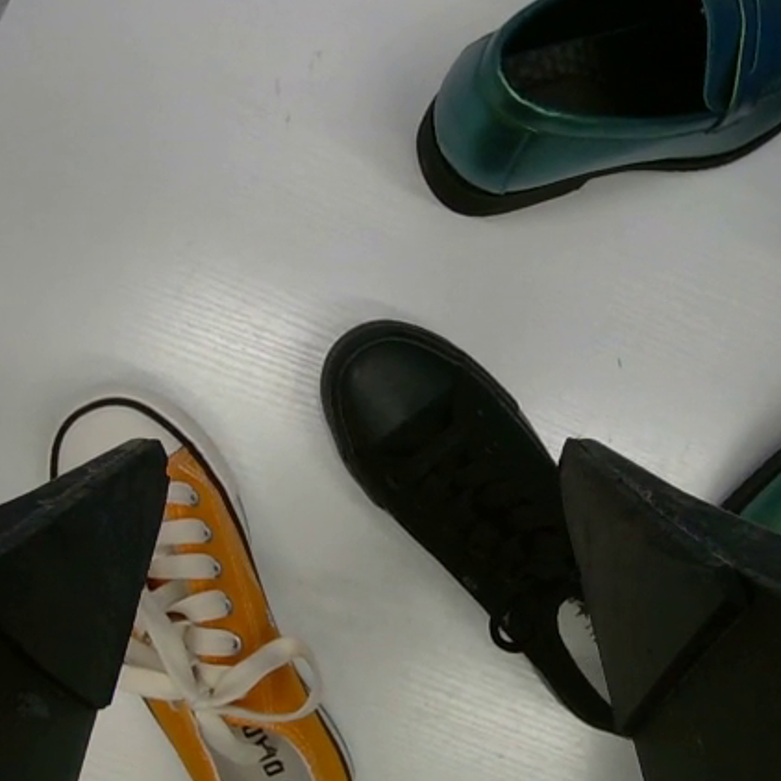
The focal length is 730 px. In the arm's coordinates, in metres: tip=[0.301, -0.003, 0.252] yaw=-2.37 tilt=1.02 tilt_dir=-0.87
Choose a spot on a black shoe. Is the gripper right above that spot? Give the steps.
Black shoe: pixel (441, 456)
Spot straight below the gripper: (325, 461)
Error right in the image ≈ 0.053 m
Error up in the image ≈ 0.001 m
Image right, in the arm's axes = (cos(yaw), sin(yaw)) = (cos(-2.37), sin(-2.37)) = (-0.717, -0.697)
Image up, in the arm's axes = (-sin(yaw), cos(yaw)) = (0.697, -0.717)
Move = error right × image right + error up × image up = 0.053 × (-0.717, -0.697) + 0.001 × (0.697, -0.717) = (-0.037, -0.038) m
Target = tip + move = (0.301, -0.003) + (-0.037, -0.038) = (0.264, -0.041) m
Distance to move = √((-0.037)² + (-0.038)²) = 0.053 m
Lined up (within 0.02 m)? 0.053 ≥ 0.02, so no
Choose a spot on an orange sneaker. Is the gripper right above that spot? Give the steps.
Orange sneaker: pixel (228, 659)
Spot straight below the gripper: (325, 461)
Error right in the image ≈ -0.043 m
Error up in the image ≈ -0.085 m
Image right, in the arm's axes = (cos(yaw), sin(yaw)) = (cos(-2.37), sin(-2.37)) = (-0.717, -0.697)
Image up, in the arm's axes = (-sin(yaw), cos(yaw)) = (0.697, -0.717)
Move = error right × image right + error up × image up = -0.043 × (-0.717, -0.697) + (-0.085) × (0.697, -0.717) = (-0.028, 0.091) m
Target = tip + move = (0.301, -0.003) + (-0.028, 0.091) = (0.273, 0.088) m
Distance to move = √((-0.028)² + 0.091²) = 0.095 m
Lined up (within 0.02 m)? 0.095 ≥ 0.02, so no
